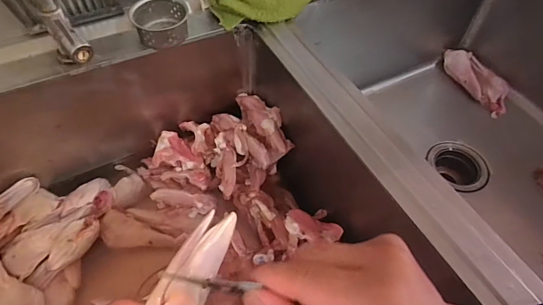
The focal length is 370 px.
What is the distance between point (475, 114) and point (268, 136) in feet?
1.895

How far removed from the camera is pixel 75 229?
53.0 centimetres

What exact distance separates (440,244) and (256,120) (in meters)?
0.314

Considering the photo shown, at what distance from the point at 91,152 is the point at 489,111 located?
0.808m

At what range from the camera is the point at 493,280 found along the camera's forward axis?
32.4 centimetres

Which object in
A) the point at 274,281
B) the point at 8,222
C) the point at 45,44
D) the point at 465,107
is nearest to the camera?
the point at 274,281

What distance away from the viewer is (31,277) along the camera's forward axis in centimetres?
51.4

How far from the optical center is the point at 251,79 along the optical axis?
2.039 ft

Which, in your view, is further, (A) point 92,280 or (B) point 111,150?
(B) point 111,150

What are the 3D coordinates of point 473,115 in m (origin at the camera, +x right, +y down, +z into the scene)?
(0.474, -0.087, 0.875)

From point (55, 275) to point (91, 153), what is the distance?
19.2cm

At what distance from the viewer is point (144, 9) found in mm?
509

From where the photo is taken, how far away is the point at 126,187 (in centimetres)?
61.0

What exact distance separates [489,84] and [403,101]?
0.353 m

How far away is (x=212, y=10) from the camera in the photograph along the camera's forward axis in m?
0.538

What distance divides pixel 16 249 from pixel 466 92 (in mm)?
925

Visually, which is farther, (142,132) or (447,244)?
(142,132)

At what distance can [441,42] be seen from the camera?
2.944 ft

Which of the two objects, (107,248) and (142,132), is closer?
(107,248)

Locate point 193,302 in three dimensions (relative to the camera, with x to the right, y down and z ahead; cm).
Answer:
(-4.3, 8.4, 20.7)

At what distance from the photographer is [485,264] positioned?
13.06 inches

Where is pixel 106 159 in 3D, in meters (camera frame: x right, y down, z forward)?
(-0.275, 0.012, 0.623)

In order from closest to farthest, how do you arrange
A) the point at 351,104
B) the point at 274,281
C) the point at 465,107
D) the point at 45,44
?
the point at 274,281
the point at 351,104
the point at 45,44
the point at 465,107
